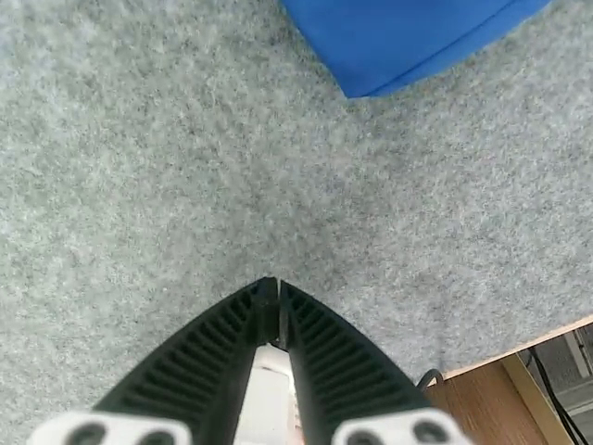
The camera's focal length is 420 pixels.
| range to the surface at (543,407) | 34.8cm |
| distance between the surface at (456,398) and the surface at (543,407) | 6.9cm |
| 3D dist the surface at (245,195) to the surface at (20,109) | 11.3cm |
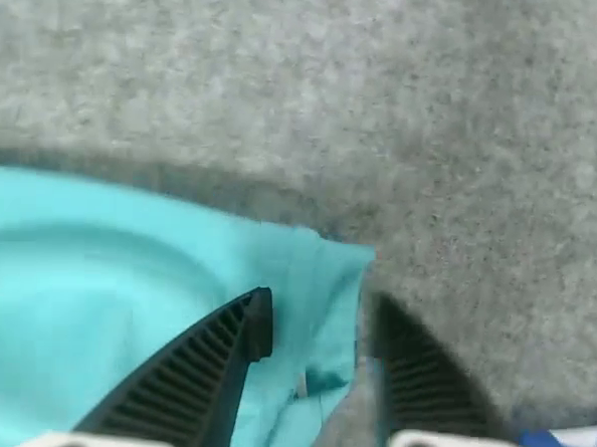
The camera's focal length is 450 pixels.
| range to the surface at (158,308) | 14.0cm |
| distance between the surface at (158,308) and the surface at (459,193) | 10.8cm |
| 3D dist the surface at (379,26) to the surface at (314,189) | 6.0cm |
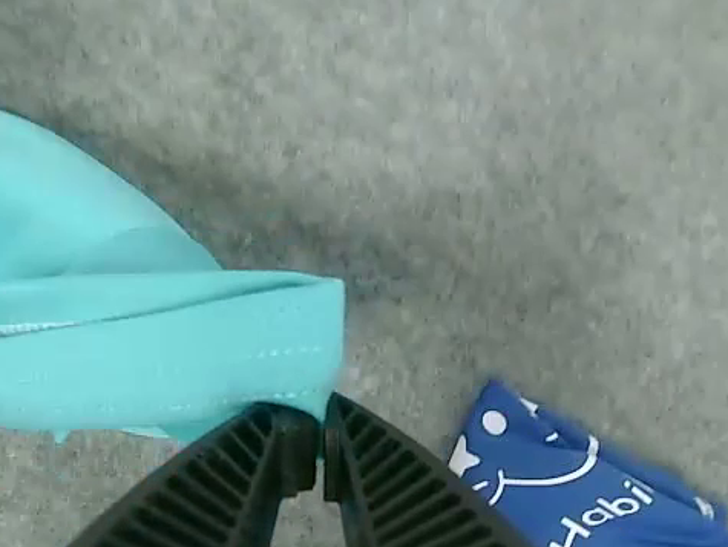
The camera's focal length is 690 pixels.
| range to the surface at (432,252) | 33.7cm |
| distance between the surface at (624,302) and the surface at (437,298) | 10.8cm |
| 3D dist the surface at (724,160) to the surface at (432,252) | 18.7cm |
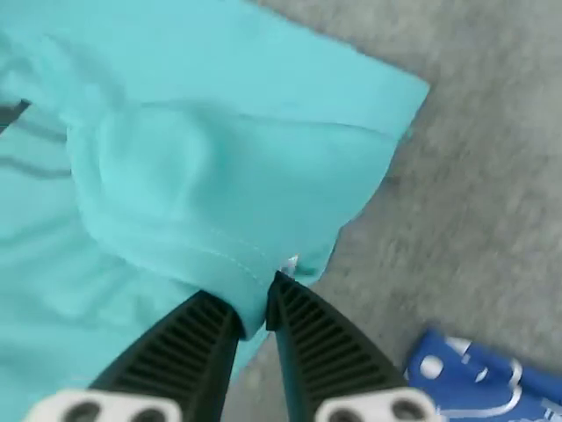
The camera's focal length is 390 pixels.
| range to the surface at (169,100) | 18.8cm |
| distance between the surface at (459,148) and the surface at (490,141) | 1.9cm |
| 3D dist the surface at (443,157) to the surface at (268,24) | 12.0cm |
